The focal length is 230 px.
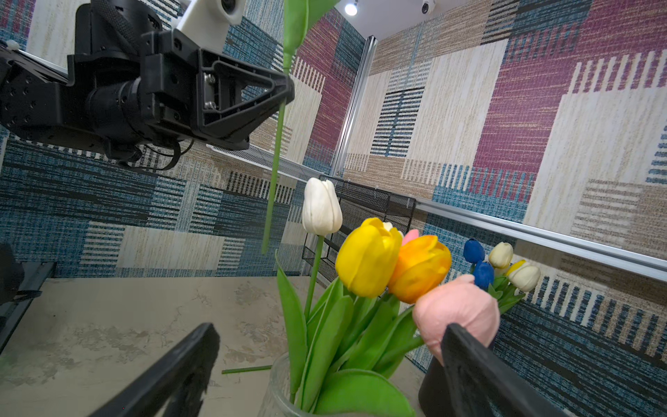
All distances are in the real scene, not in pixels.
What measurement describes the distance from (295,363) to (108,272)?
717 millimetres

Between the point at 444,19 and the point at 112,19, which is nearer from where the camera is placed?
the point at 112,19

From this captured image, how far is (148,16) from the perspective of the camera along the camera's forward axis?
0.762ft

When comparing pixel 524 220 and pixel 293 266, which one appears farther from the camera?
pixel 293 266

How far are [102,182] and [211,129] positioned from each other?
0.60 m

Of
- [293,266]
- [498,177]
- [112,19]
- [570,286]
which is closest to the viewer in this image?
[112,19]

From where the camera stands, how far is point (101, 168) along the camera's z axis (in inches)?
22.43

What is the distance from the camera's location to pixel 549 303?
0.47 meters

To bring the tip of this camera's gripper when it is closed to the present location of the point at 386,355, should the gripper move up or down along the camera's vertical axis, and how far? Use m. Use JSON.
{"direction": "down", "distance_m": 0.040}

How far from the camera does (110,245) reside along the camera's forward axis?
60.9 cm

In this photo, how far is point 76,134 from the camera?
21.9cm

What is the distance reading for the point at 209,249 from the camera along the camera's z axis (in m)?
0.76

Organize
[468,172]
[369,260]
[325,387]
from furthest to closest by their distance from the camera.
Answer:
[468,172]
[325,387]
[369,260]

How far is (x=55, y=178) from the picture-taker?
0.53 metres

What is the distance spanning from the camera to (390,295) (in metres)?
0.16

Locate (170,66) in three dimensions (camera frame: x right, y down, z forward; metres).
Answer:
(-0.122, -0.100, 0.179)

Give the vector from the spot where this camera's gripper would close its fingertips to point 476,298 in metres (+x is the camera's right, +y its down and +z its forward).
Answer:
(0.076, -0.006, 0.026)

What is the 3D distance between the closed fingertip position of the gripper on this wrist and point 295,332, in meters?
0.09

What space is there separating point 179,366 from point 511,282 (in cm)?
47.6

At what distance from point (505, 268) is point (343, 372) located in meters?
0.41

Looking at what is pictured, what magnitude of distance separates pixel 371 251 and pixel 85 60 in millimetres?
301

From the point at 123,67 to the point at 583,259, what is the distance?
74.4 cm

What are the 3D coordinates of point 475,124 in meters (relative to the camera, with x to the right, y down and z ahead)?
(0.381, -0.198, 0.616)

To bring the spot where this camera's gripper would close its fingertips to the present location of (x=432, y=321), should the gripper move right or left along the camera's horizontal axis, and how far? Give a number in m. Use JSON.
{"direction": "right", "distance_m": 0.055}

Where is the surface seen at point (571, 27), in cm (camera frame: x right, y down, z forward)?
(51.2, -35.3, 49.6)

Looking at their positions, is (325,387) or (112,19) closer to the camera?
(325,387)

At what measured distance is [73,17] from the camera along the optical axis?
489mm
